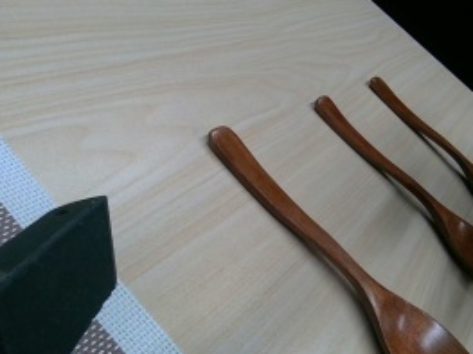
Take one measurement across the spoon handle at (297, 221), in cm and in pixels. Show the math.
True size ≈ 11.2 cm
Endpoints: (211, 130), (369, 297)
Apparent size = √((369 - 211)² + (297 - 130)²) = 230 px
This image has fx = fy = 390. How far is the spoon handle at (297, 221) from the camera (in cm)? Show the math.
Distance from the camera = focal length · true size / apparent size = 390 · 11.2 / 230 = 19.0 cm
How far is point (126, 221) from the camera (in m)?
0.154
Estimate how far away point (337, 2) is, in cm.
44.4
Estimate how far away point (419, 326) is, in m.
0.178
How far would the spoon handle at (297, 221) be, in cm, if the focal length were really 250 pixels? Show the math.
Distance from the camera = focal length · true size / apparent size = 250 · 11.2 / 230 = 12.2 cm
